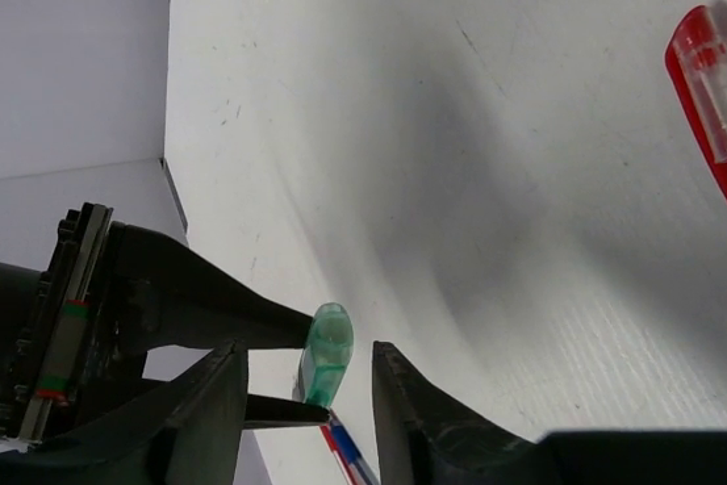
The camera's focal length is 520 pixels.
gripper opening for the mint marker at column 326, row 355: 1.4 cm
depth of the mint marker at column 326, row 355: 15.4 cm
